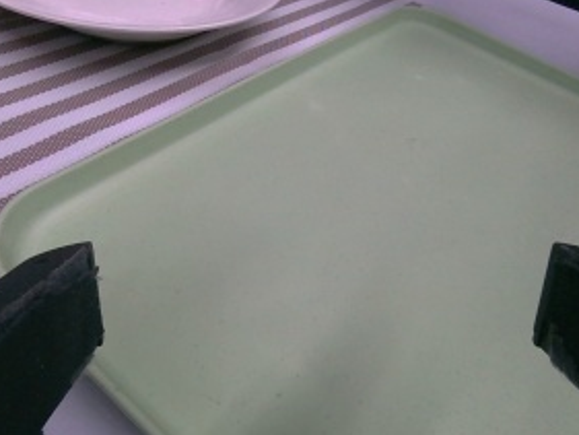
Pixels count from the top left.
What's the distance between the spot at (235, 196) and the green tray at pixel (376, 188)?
74 millimetres
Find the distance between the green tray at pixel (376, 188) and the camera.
235 millimetres
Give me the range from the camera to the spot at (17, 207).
172 millimetres
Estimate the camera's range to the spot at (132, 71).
269 millimetres
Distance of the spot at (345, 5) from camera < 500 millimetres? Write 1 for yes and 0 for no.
1
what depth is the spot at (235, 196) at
212 millimetres
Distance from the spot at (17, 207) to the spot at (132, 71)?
128 millimetres
